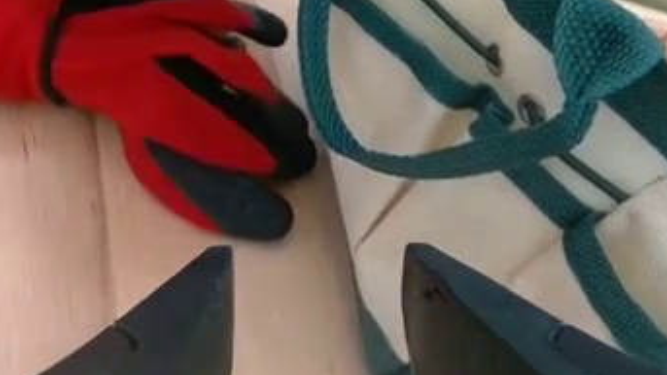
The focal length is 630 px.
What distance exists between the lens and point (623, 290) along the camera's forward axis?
16.5cm

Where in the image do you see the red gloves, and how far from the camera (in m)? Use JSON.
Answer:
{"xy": [104, 72], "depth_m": 0.247}

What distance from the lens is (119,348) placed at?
6.7 centimetres

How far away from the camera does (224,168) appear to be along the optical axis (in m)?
0.26

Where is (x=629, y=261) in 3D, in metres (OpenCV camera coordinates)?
(0.072, 0.018, 0.164)

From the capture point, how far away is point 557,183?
0.574 feet

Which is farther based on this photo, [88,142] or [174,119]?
[88,142]

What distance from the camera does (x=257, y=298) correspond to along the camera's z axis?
0.840 ft

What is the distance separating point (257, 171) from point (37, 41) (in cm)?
10.6

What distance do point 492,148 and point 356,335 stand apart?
12.1 centimetres

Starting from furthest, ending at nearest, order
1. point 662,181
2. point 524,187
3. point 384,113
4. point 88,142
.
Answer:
1. point 88,142
2. point 384,113
3. point 524,187
4. point 662,181

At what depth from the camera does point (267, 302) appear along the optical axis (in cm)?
25.7

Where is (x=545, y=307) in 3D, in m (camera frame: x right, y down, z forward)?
(0.058, 0.033, 0.185)

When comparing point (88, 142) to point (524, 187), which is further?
point (88, 142)

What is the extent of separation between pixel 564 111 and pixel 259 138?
5.35 inches

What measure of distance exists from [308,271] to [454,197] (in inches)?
3.47

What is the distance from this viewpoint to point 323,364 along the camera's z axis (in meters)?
0.25

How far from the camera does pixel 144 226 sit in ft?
0.85
